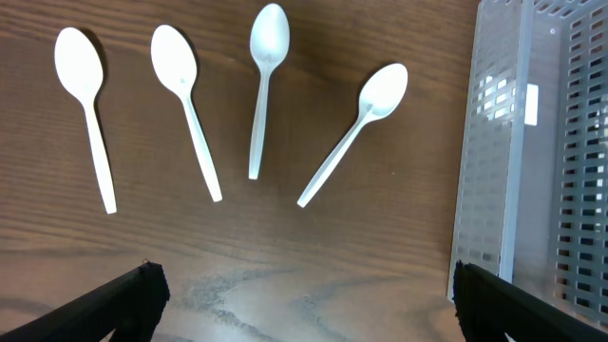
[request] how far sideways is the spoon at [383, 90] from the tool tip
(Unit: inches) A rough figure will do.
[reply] Right by 3 inches
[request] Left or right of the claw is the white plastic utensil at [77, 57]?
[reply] Left
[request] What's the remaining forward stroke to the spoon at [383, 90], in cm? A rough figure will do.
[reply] 24 centimetres
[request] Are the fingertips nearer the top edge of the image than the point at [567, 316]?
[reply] Yes
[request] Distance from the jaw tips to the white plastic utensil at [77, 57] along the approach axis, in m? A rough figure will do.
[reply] 0.22 metres
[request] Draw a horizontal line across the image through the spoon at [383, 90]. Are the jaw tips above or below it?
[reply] Below
